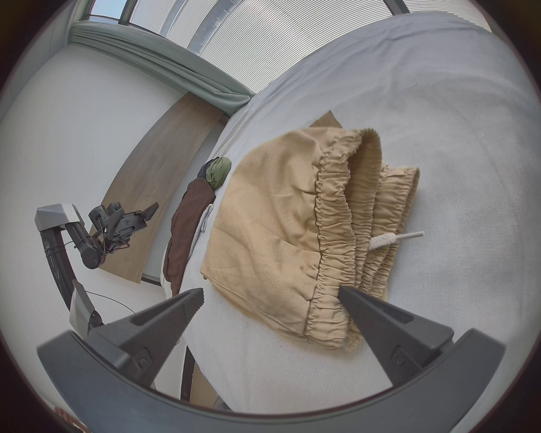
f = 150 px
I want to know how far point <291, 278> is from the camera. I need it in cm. 10.0 centimeters
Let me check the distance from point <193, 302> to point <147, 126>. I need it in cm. 129.6 centimeters
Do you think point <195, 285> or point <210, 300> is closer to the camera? point <210, 300>
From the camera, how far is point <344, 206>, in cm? 8.8 centimeters
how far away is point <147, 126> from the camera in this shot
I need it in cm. 76.0 centimeters
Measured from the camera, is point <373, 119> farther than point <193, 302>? yes
